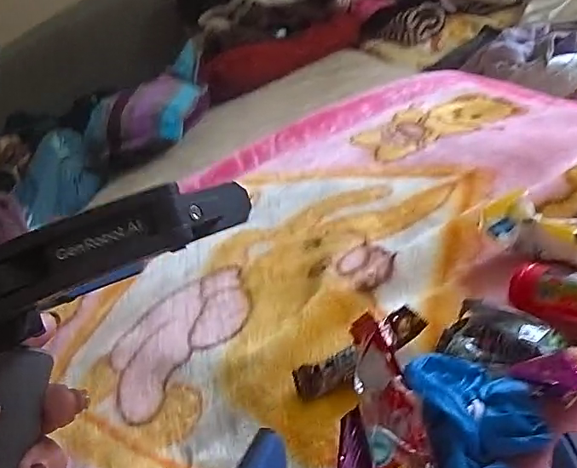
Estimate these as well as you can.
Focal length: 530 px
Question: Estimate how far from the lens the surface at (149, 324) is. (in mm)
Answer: It's about 474 millimeters away.

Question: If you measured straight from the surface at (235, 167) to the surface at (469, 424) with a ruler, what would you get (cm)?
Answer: roughly 65.1 centimeters

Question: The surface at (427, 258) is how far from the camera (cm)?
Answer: I'd estimate 37.1 centimeters.

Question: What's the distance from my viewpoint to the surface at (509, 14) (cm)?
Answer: 153.6 centimeters or so.

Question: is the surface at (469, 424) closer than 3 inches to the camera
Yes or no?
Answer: no

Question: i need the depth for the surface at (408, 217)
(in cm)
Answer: That's 45.4 centimeters.

